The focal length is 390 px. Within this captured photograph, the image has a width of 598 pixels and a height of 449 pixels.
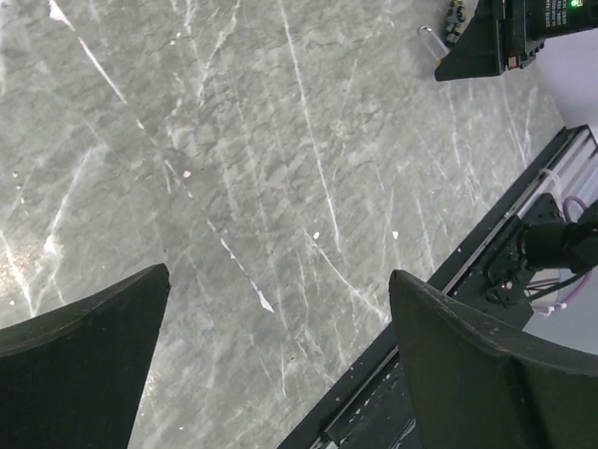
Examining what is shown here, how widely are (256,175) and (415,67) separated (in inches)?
10.61

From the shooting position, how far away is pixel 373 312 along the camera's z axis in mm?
428

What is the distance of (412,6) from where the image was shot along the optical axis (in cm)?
50.7

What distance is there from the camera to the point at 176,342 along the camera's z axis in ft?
1.08

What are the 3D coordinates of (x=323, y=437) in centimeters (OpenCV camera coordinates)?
(2.5, 21.5, 38.9)

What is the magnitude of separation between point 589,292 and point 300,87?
1.899 feet

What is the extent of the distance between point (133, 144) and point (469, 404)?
0.32 m

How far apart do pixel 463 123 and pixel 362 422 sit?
40.0 centimetres

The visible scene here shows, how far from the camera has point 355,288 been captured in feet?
1.38

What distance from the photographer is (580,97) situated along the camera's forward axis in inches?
25.74

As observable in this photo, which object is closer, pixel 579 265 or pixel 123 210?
pixel 123 210

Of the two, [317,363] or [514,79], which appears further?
[514,79]

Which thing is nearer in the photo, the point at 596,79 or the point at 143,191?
the point at 143,191

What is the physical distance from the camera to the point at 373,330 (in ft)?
1.40

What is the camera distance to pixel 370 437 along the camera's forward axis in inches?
16.03

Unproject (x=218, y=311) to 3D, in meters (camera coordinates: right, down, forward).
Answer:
(-0.072, 0.078, 0.348)

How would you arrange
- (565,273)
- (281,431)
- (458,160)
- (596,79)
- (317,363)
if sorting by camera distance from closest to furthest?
(281,431), (317,363), (458,160), (565,273), (596,79)

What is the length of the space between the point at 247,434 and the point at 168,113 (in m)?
0.30

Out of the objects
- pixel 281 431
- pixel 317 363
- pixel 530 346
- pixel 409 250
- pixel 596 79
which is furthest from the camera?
pixel 596 79

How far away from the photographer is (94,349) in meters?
0.09

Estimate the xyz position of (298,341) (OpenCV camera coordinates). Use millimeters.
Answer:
(-1, 115, 383)

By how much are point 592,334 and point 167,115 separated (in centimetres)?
70.8

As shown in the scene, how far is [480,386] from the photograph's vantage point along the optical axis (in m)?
0.08
